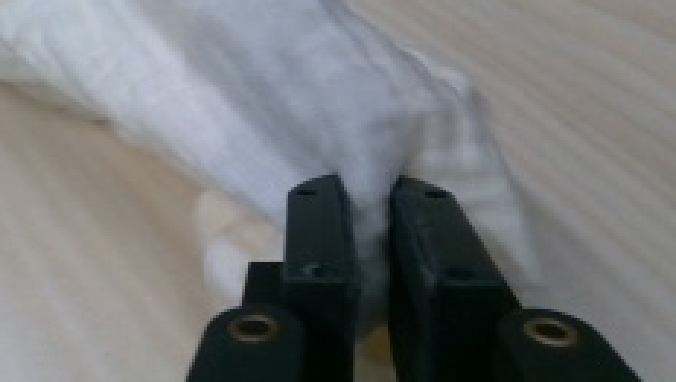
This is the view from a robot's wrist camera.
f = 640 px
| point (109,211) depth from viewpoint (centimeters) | 17 |
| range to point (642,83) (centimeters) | 18 |
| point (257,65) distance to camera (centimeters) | 11 |
